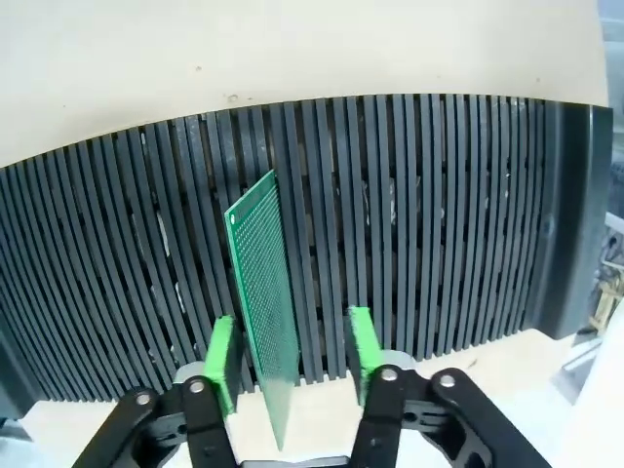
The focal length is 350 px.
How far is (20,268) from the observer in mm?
167

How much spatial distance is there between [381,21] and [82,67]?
0.578 feet

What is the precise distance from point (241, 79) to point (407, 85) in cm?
9.5

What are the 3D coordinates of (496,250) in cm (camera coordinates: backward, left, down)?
(-21.1, -12.0, 0.6)

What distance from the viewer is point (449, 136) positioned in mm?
181

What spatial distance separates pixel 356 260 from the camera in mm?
201

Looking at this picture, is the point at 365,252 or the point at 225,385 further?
the point at 365,252

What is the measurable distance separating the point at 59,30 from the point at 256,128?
5.68 inches

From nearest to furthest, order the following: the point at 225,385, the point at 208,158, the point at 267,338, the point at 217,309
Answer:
the point at 225,385 < the point at 267,338 < the point at 208,158 < the point at 217,309

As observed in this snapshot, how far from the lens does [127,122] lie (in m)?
0.173

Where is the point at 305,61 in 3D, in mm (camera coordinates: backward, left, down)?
(-178, 4, -99)

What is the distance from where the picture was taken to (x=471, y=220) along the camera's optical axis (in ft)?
0.660

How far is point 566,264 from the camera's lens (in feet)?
0.683

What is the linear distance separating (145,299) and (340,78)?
0.553ft

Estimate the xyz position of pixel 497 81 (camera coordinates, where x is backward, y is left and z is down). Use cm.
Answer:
(-19.5, -12.2, -10.5)

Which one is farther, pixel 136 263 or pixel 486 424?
pixel 136 263

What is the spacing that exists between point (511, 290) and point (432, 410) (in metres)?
0.172

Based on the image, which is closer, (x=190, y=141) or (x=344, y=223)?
(x=190, y=141)

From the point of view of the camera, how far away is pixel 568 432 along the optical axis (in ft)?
1.339

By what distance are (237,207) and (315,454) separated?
27.3 cm

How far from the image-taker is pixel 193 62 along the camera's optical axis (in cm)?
16.8

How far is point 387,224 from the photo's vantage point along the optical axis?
195mm

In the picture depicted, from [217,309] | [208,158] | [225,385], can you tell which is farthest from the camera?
[217,309]
